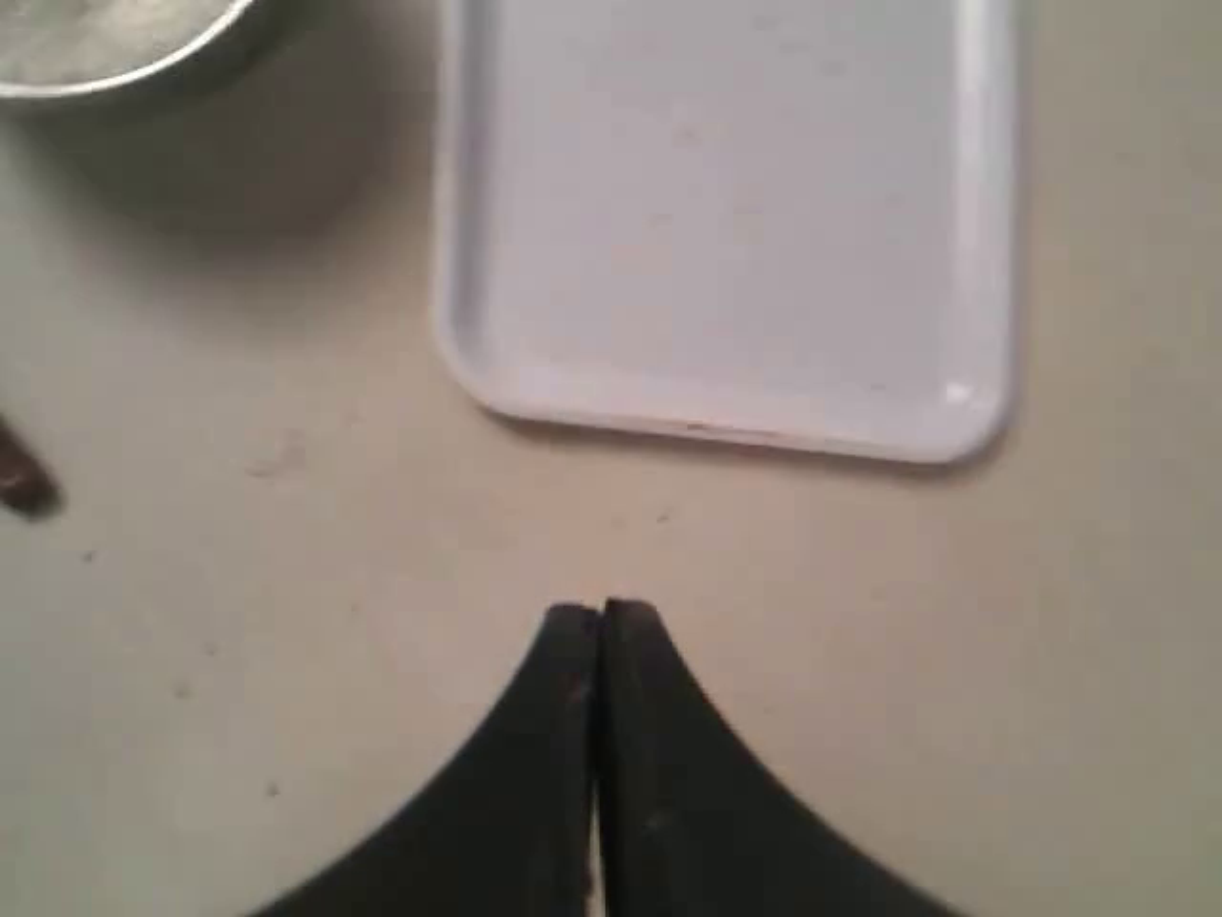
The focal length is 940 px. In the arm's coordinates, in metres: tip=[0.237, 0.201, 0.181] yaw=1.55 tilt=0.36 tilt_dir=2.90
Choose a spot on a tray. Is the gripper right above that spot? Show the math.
Tray: pixel (728, 214)
Where the gripper would land: (547, 509)
Gap right in the picture ≈ 0.061 m
Gap up in the picture ≈ 0.102 m
Picture right, in the arm's axes = (cos(yaw), sin(yaw)) = (cos(1.55), sin(1.55)) = (0.021, 1.000)
Picture up, in the arm's axes = (-sin(yaw), cos(yaw)) = (-1.000, 0.021)
Move = gap right × picture right + gap up × picture up = 0.061 × (0.021, 1.000) + 0.102 × (-1.000, 0.021) = (-0.101, 0.063) m
Target = tip + move = (0.237, 0.201) + (-0.101, 0.063) = (0.136, 0.264) m
Length of the move = √((-0.101)² + 0.063²) = 0.119 m
Lined up (within 0.02 m)? 0.119 ≥ 0.02, so no
